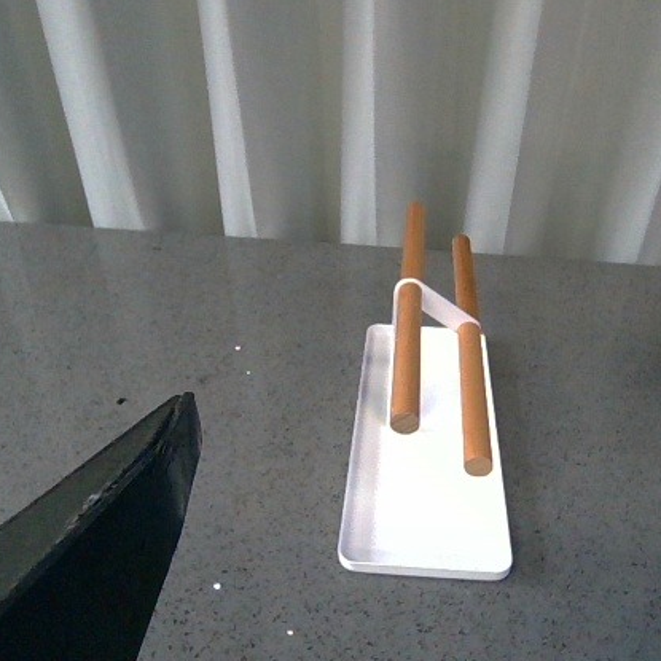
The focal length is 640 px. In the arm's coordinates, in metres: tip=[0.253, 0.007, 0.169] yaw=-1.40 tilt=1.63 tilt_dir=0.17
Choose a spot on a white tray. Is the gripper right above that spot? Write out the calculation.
White tray: at (394, 526)
Going straight down, the gripper lands: below the picture
Gap right in the picture ≈ 0.001 m
Gap up in the picture ≈ 0.217 m
Picture right, in the arm's axes = (cos(yaw), sin(yaw)) = (cos(-1.40), sin(-1.40)) = (0.170, -0.985)
Picture up, in the arm's axes = (-sin(yaw), cos(yaw)) = (0.985, 0.170)
Move = gap right × picture right + gap up × picture up = 0.001 × (0.170, -0.985) + 0.217 × (0.985, 0.170) = (0.214, 0.036) m
Goal = tip + move = (0.253, 0.007) + (0.214, 0.036) = (0.467, 0.043) m
Distance to move = √(0.214² + 0.036²) = 0.217 m
Lined up (within 0.02 m)? 0.217 ≥ 0.02, so no
